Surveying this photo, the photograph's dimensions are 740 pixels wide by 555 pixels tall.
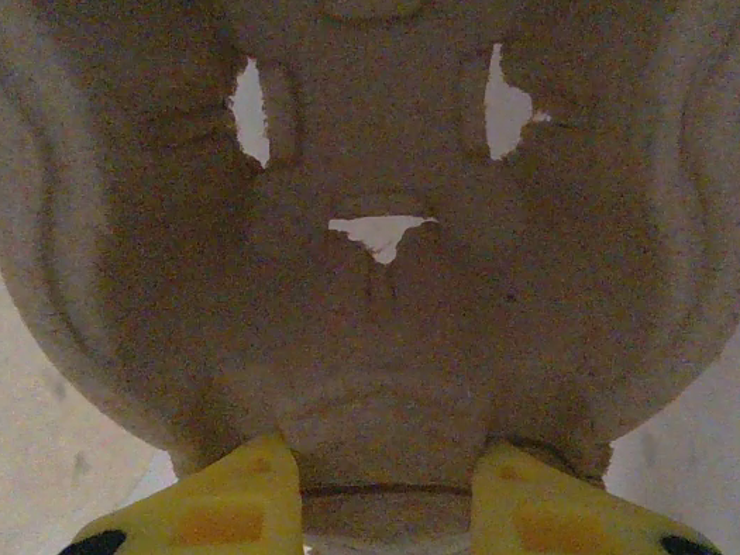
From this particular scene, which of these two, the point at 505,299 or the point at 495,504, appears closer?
the point at 495,504

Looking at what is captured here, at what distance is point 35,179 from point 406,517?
7.2 centimetres

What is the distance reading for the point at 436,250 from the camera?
9.7 centimetres

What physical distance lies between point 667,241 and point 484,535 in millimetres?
45

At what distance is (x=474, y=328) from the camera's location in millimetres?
89

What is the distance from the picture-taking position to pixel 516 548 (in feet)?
0.198

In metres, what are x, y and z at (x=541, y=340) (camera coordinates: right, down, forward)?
(0.027, 0.010, 0.087)

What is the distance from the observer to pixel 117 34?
76mm

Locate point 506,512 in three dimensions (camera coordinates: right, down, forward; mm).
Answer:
(17, 29, 68)

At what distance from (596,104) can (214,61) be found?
0.060 metres

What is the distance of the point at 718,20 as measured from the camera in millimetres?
63

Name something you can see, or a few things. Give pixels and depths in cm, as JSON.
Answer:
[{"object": "pulp carrier", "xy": [386, 219], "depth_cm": 10.0}]

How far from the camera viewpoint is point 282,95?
0.092 meters

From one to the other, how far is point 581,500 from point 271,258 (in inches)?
2.47

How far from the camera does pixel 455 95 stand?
0.304 feet

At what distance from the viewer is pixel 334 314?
9.1 cm
